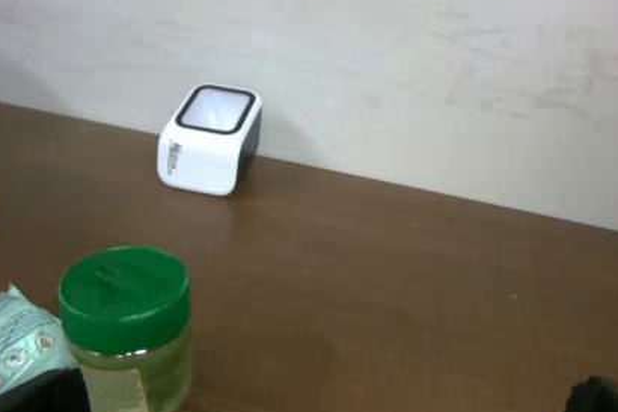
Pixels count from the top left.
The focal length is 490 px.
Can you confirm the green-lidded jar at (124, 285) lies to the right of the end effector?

no

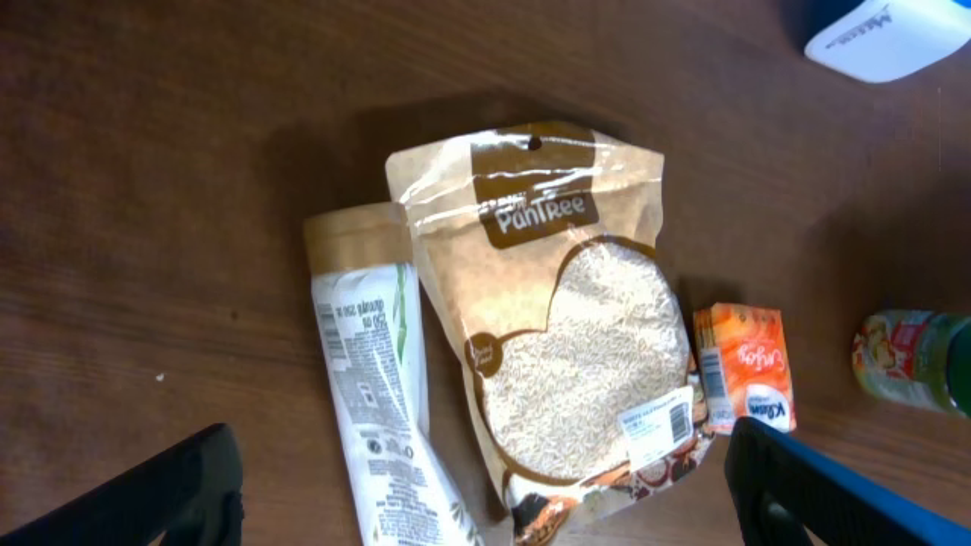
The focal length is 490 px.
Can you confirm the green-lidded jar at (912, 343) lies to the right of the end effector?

yes

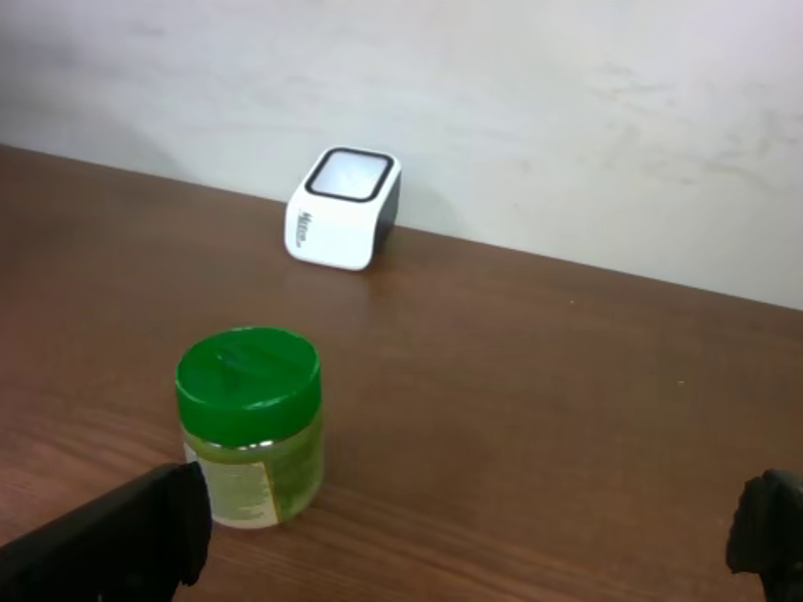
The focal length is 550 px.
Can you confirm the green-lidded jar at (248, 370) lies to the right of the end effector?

no

